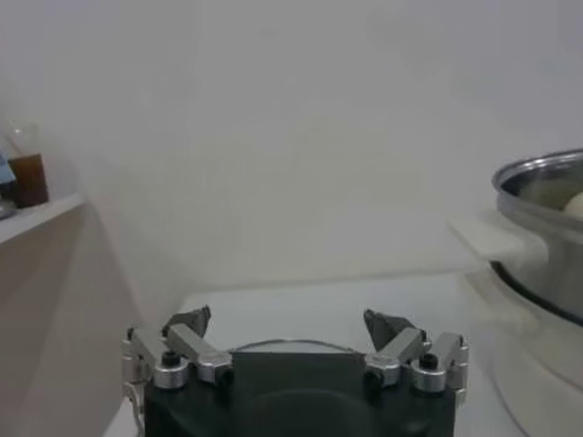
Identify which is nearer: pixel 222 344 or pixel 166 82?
pixel 222 344

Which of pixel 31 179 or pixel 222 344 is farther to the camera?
pixel 31 179

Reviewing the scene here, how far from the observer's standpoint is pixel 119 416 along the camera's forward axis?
45.2 centimetres

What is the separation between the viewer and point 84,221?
0.693 meters

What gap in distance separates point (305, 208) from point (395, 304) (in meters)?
0.206

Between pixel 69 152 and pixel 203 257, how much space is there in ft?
0.967

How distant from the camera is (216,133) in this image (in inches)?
24.84

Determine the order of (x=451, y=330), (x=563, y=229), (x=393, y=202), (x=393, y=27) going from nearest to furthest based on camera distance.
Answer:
(x=563, y=229), (x=451, y=330), (x=393, y=27), (x=393, y=202)

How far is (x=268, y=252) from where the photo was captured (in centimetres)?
67.9

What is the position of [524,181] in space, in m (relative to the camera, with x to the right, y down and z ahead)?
(0.233, -0.037, 0.399)

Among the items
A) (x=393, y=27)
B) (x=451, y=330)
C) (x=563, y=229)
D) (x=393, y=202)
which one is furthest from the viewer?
(x=393, y=202)

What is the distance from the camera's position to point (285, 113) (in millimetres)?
614

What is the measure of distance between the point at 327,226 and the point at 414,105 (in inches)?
9.11

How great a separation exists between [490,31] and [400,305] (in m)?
0.412

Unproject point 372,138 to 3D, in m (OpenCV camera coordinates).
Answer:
(0.125, -0.124, 0.615)

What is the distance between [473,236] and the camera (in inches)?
12.33

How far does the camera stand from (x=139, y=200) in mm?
673

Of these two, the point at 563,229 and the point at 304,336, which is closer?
the point at 563,229

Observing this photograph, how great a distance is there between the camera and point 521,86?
581 millimetres

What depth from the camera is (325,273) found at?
679mm

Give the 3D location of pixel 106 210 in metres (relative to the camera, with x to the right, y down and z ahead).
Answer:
(-0.332, -0.014, 0.684)

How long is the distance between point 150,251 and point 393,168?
44.6cm

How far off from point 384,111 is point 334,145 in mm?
90
